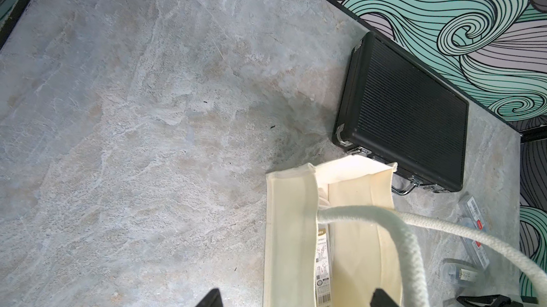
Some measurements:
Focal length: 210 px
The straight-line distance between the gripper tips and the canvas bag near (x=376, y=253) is 22.3cm.
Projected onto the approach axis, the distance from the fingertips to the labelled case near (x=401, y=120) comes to 34.8cm.
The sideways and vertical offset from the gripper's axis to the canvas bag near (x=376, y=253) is 10.8cm right and 12.7cm down.
